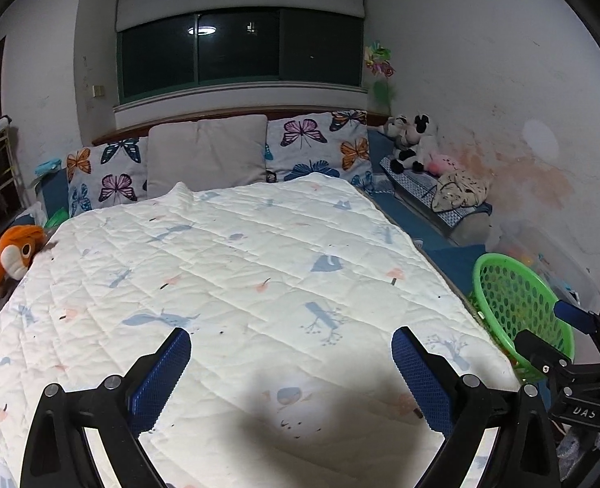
**Question:** From the camera, how far is the point at column 279, row 409?
**Answer:** 7.1 inches or so.

**Question:** Next: depth of the point at column 456, row 275 minus depth of the point at column 132, row 244.
**Answer:** Depth difference is 16.2 inches.

**Question:** Tell me which of the point at column 289, row 177 and the point at column 227, row 339 sits nearer to the lens.
**Answer:** The point at column 227, row 339.

**Question:** How much farther from the camera is the point at column 172, row 262 than the point at column 314, row 452?
**Answer:** Around 7.5 inches, I think.

